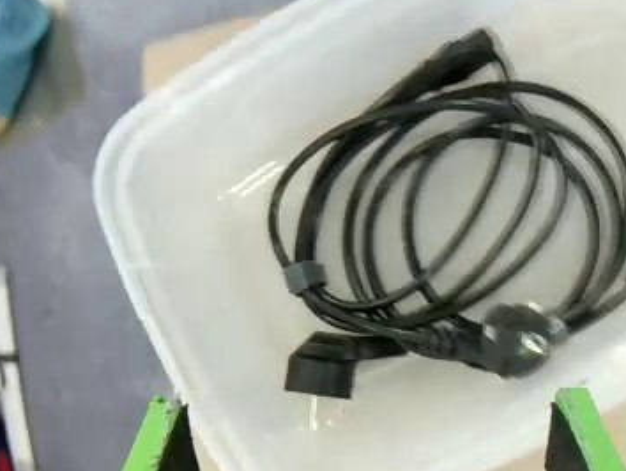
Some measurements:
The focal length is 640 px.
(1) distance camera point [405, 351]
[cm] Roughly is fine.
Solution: 33 cm.
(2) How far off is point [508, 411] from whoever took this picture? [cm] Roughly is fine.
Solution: 26 cm.
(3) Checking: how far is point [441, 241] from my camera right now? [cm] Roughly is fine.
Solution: 35 cm.
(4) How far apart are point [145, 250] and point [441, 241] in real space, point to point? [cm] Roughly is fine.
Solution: 16 cm.
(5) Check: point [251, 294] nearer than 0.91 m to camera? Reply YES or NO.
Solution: YES.
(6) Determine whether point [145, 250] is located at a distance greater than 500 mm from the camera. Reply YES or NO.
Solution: NO.
